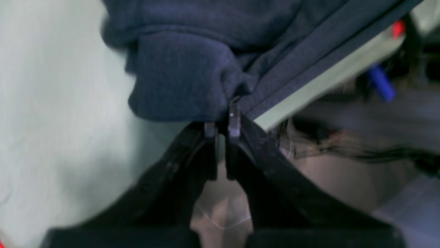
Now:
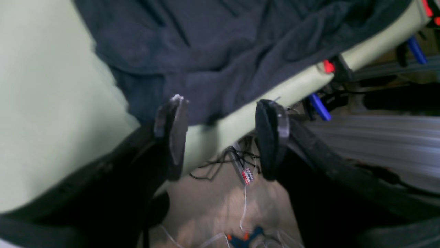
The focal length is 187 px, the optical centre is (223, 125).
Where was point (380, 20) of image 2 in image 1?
out of view
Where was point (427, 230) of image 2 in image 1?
on the gripper
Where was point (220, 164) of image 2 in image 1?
hidden
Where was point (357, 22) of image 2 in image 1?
out of view
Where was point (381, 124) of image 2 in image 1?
out of view
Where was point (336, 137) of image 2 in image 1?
[399, 120]
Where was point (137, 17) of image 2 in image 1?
out of view
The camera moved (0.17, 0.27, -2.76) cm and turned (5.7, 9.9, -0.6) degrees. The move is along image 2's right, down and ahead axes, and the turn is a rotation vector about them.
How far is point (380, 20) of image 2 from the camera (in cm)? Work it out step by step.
Same point in image 1: out of view, so can't triangulate
Estimated depth: about 26.6 cm
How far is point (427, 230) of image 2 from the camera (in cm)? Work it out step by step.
Same point in image 1: it moves with the camera, so can't triangulate
Estimated depth: about 3.9 cm
